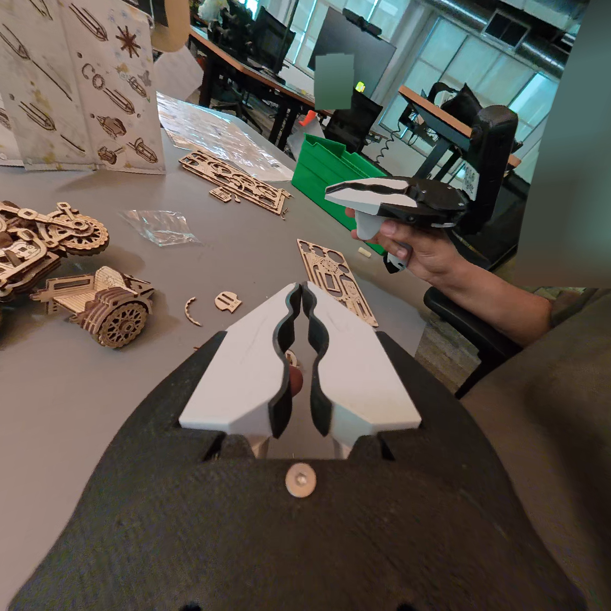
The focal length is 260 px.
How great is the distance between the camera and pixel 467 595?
1.49 inches

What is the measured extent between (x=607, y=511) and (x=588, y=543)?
0.070 feet

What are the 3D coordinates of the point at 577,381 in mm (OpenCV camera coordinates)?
(226, 63, 213)

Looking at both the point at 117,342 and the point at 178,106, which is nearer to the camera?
the point at 117,342

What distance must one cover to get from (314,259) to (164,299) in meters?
0.23

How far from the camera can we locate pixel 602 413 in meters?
0.18

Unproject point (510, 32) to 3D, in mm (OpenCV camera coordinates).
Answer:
(3405, -4543, 4263)

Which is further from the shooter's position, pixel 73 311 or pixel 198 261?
pixel 198 261

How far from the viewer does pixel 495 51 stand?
16.244 ft

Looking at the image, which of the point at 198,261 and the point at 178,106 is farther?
the point at 178,106

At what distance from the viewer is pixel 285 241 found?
39.4 cm

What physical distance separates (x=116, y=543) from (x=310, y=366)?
0.21 meters

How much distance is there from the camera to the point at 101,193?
278 millimetres

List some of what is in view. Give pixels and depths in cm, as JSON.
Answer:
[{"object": "sticker", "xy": [471, 180], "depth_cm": 28.0}]

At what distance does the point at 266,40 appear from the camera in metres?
2.42

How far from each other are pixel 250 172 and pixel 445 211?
1.283 feet

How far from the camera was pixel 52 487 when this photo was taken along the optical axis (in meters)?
0.12

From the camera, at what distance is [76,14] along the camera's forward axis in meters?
0.25
